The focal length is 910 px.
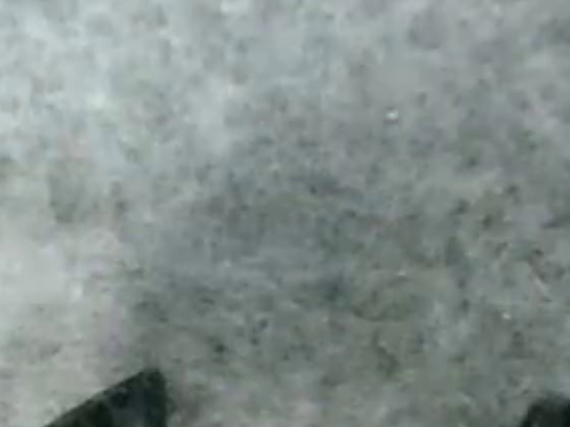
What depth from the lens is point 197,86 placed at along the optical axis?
105 mm

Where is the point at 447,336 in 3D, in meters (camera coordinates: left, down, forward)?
(-0.021, 0.016, 0.118)

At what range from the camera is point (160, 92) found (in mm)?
105

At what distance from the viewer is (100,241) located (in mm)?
111

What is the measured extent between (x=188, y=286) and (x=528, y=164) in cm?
4.4

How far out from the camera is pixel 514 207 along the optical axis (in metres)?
0.112

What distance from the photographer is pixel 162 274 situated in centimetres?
11.3

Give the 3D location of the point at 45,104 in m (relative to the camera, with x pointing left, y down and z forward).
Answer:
(0.028, -0.013, 0.105)

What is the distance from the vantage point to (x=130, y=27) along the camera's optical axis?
0.103m

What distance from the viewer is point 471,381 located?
0.120m

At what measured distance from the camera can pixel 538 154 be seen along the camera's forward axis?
11.1cm

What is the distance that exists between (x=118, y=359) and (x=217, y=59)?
0.040m

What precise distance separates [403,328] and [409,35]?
3.7 cm

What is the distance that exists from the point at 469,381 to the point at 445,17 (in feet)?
0.154

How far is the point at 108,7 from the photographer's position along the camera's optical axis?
0.335 ft

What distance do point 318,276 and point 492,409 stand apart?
0.031m

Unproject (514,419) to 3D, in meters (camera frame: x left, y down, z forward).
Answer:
(-0.031, 0.028, 0.122)
